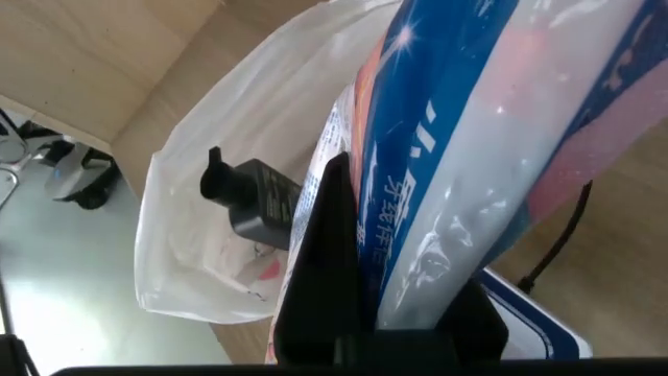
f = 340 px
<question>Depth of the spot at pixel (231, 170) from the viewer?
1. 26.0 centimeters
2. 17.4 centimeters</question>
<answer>1. 26.0 centimeters</answer>
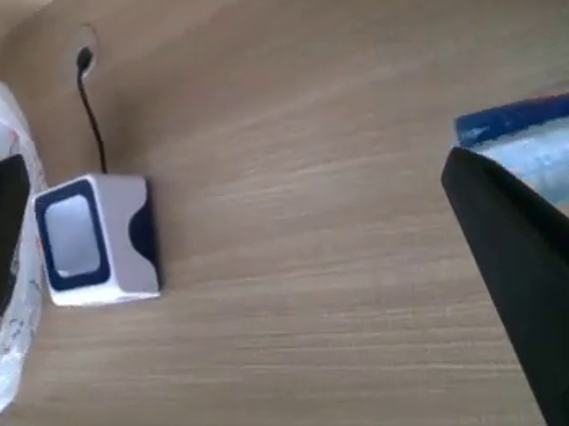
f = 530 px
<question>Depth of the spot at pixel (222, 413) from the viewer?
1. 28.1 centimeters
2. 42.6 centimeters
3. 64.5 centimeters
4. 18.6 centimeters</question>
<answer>2. 42.6 centimeters</answer>
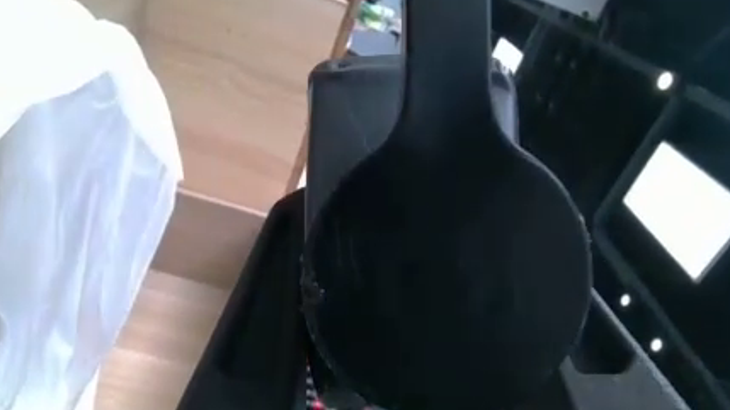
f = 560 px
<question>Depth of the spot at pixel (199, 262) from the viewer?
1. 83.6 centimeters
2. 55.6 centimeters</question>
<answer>1. 83.6 centimeters</answer>
